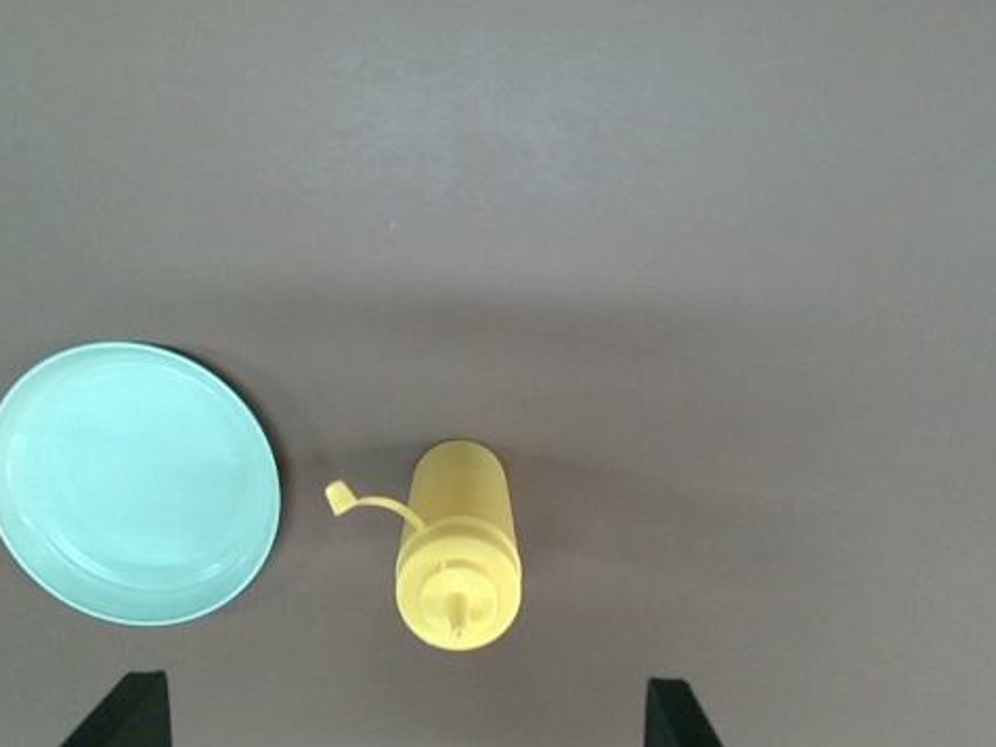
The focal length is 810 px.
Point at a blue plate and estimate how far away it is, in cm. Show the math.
Pixel: (131, 471)
Edge pixels: (24, 376), (237, 590)
Size in pixels = sqrt((237 - 24)^2 + (590 - 376)^2) = 302 px
Real size: about 19.7 cm
Distance = focal length * real size / size in pixels = 810 * 19.7 / 302 = 52.8 cm
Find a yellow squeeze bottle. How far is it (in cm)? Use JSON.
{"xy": [460, 571], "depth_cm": 38.5}
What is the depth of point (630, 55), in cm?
48.5
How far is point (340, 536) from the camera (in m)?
0.564
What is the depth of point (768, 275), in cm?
51.4
